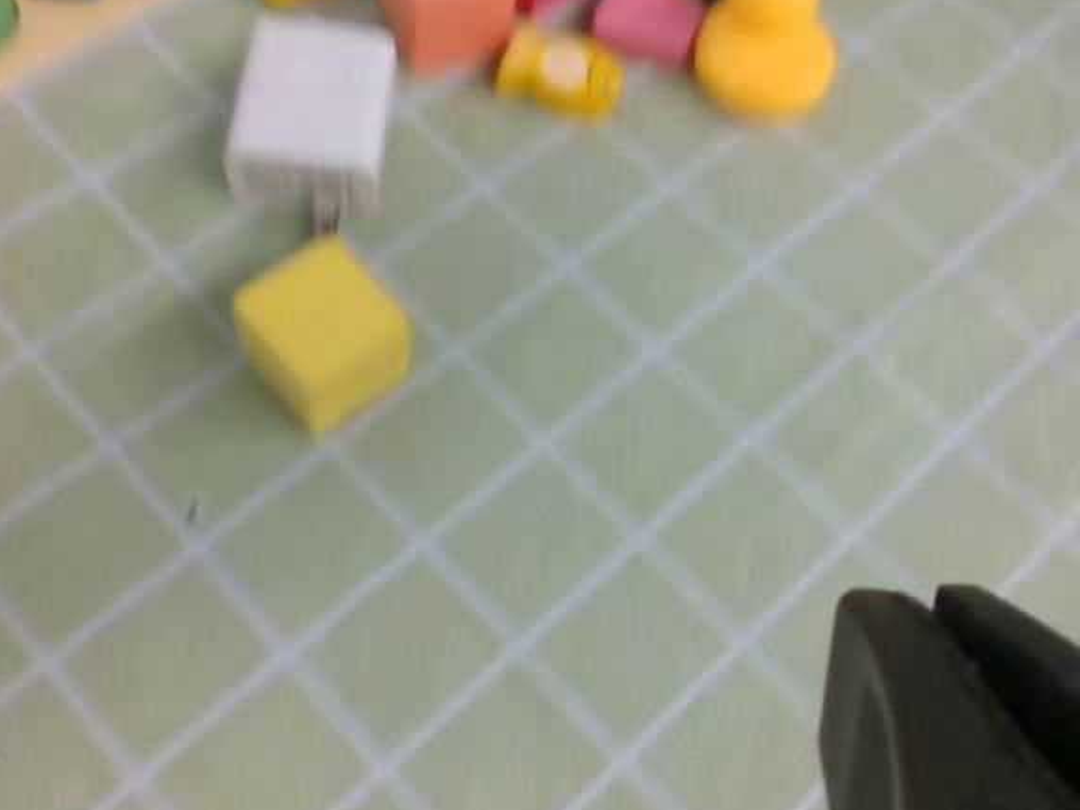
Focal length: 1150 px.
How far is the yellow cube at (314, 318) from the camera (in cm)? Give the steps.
Physical span ≈ 4.9 cm
Edge pixels: (276, 264), (371, 398)
Apparent span = √((371 - 276)² + (398 - 264)²) = 164 px
Depth = focal length × physical span / apparent span = 1150 × 4.9 / 164 = 34.4 cm
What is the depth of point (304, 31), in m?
0.376
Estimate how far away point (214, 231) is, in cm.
37.4
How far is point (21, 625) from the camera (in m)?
0.315
